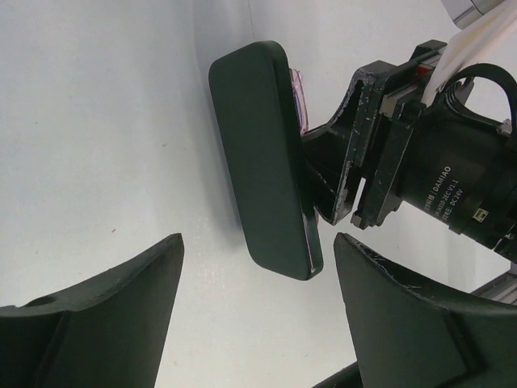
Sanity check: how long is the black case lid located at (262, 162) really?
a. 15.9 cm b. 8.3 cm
a. 15.9 cm

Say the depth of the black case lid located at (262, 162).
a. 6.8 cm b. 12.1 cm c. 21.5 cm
c. 21.5 cm

